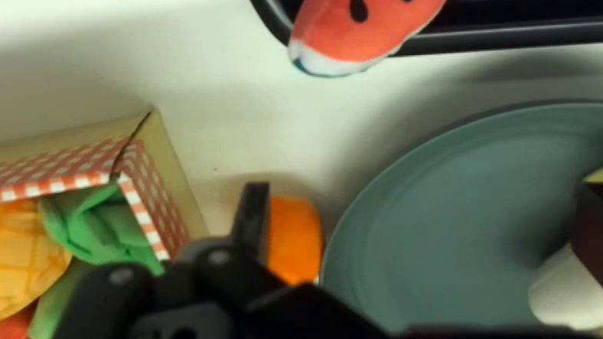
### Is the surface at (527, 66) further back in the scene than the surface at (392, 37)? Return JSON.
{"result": true}

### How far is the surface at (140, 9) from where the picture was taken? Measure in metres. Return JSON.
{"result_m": 0.279}

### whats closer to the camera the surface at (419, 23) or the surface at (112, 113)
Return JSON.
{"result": "surface at (419, 23)"}

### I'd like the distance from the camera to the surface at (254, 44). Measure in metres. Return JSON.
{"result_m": 0.286}

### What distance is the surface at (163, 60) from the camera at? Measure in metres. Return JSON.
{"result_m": 0.294}

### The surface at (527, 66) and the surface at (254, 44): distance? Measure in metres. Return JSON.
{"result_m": 0.141}

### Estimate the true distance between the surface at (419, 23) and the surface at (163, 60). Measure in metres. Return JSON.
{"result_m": 0.149}

